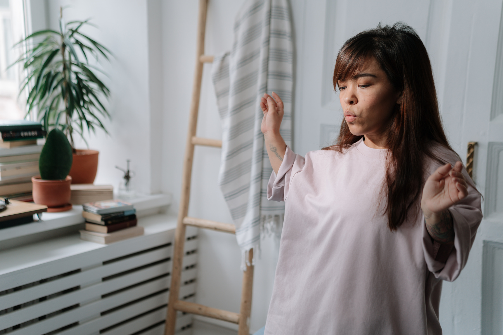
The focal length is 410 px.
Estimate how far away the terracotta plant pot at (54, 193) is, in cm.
165.6
